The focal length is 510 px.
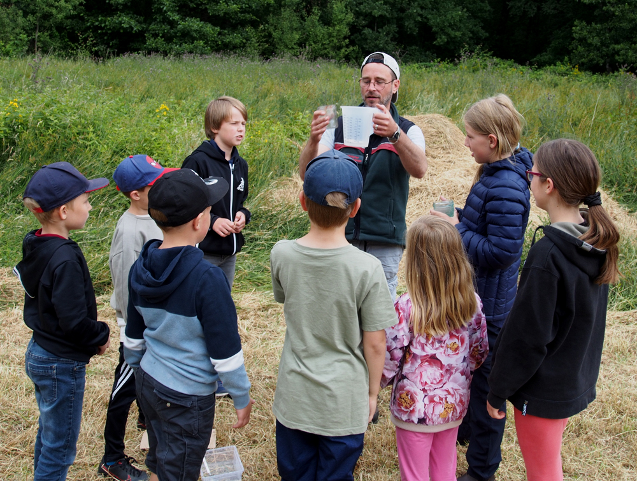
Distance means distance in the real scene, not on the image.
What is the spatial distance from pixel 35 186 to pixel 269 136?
4.85 metres

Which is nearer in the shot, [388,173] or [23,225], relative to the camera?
[388,173]

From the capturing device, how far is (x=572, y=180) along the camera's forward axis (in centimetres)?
190

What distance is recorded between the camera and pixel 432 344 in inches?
81.0

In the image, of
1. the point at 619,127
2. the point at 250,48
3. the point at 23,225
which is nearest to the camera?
the point at 23,225

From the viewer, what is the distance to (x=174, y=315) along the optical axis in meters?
1.82

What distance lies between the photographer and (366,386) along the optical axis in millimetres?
1908

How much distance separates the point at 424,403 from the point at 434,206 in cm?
91

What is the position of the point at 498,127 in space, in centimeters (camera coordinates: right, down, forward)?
(85, -53, 241)

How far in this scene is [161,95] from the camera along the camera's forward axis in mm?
8148

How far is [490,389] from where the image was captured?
2.01 m

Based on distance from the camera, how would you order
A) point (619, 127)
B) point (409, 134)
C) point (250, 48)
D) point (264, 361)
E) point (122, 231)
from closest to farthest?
point (122, 231), point (409, 134), point (264, 361), point (619, 127), point (250, 48)

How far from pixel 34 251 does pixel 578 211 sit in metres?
2.16

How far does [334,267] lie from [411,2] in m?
24.7

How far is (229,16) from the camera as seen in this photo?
21.8 metres

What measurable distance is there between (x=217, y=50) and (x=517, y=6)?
14.1m

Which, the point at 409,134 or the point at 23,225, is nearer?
the point at 409,134

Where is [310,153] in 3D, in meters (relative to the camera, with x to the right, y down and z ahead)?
(-0.04, -0.48, 2.81)

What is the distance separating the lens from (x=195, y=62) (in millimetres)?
12672

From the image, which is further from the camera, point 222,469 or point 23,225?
point 23,225

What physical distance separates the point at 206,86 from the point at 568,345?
8289mm

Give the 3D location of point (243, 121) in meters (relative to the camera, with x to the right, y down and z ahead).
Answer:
(-0.45, -0.72, 3.07)

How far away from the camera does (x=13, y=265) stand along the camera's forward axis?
4523 mm
